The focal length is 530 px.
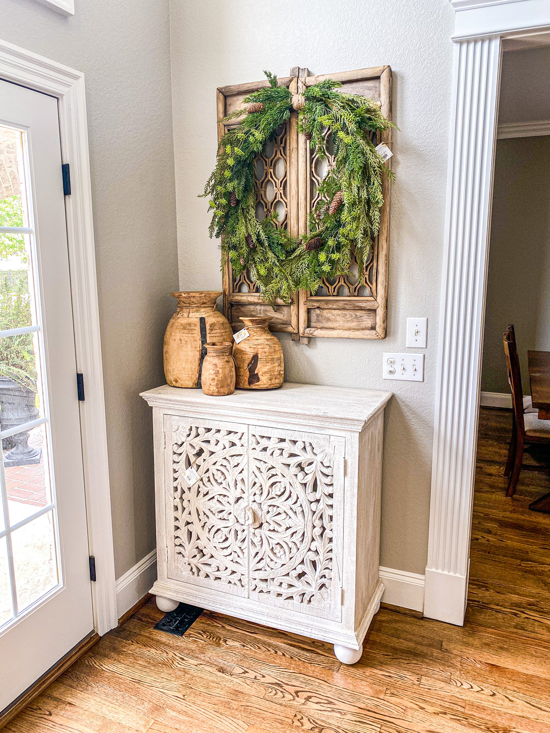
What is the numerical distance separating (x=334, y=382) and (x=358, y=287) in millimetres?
422

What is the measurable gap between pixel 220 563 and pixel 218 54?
7.08ft

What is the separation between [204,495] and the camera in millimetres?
2141

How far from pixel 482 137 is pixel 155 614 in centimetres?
231

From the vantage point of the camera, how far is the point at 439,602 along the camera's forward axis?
220 centimetres

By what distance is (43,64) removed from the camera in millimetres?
1679

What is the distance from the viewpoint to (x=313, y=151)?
7.06 ft

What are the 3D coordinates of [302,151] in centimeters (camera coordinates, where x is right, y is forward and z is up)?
(11, 216, 88)

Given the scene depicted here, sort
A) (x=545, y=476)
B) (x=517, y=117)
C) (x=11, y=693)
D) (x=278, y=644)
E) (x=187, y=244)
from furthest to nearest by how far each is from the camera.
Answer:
(x=517, y=117) → (x=545, y=476) → (x=187, y=244) → (x=278, y=644) → (x=11, y=693)

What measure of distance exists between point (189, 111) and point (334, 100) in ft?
2.37

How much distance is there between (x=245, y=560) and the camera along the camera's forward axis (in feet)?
6.82

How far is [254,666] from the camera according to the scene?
6.38ft

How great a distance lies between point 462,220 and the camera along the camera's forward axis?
1.98m

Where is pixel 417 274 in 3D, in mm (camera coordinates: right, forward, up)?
(571, 2102, 369)

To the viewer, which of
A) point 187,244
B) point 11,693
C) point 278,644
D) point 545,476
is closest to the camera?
point 11,693

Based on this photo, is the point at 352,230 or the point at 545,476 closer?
the point at 352,230

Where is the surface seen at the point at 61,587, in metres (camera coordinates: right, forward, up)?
(-0.78, 1.92, -0.80)

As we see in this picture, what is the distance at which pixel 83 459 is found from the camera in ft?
6.56

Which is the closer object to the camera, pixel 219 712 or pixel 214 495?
pixel 219 712

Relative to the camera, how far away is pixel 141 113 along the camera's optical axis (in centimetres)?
219

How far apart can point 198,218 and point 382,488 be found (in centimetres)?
148

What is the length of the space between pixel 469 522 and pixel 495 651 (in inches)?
18.8

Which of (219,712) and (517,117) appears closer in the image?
(219,712)
